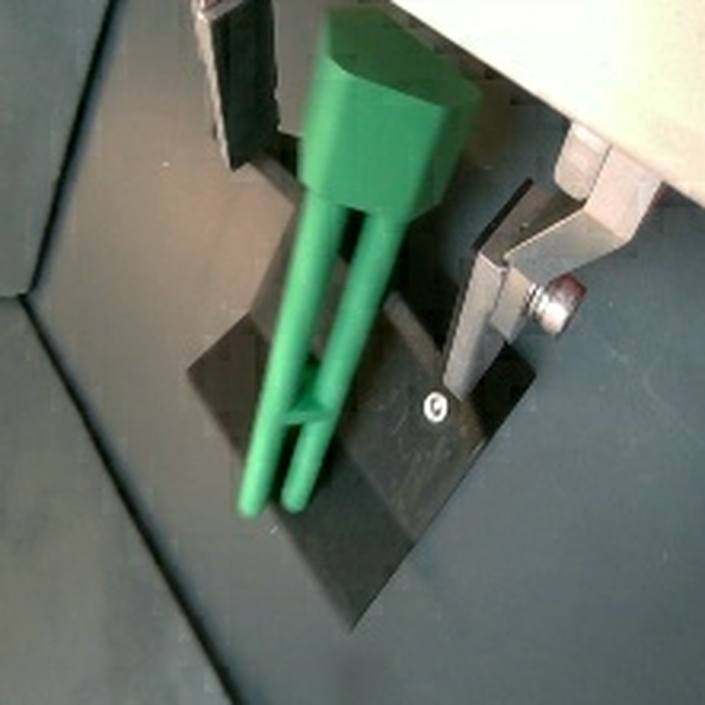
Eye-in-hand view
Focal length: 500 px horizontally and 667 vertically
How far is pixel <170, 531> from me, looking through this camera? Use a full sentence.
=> From where the picture was taken, pixel <170, 531> is about 31.8 centimeters away.
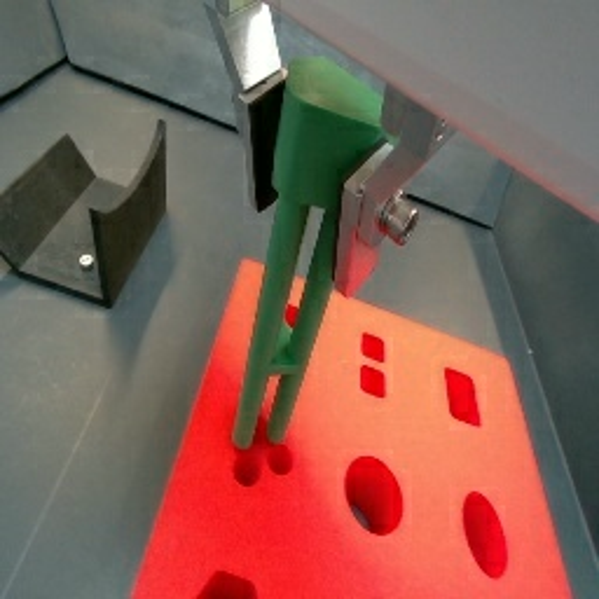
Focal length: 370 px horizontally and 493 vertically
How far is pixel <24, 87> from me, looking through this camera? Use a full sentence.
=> From where the picture was taken, pixel <24, 87> is about 45.7 centimeters away.
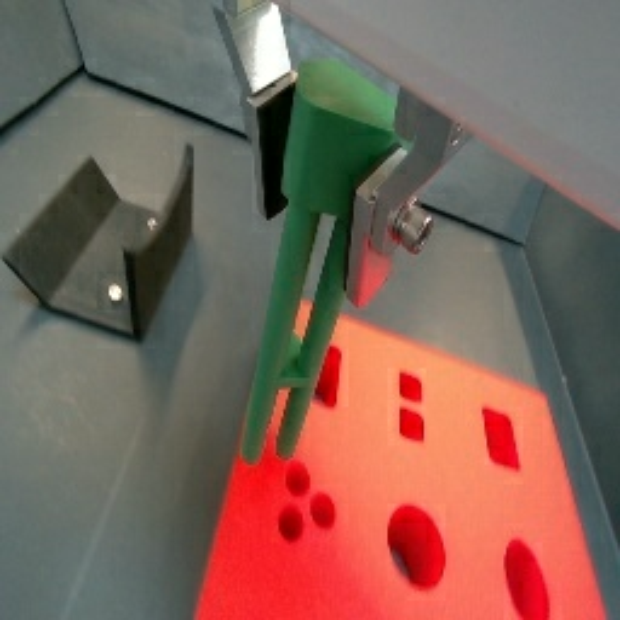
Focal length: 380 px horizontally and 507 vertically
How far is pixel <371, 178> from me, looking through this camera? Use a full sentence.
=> From where the picture was taken, pixel <371, 178> is about 11.3 centimeters away.
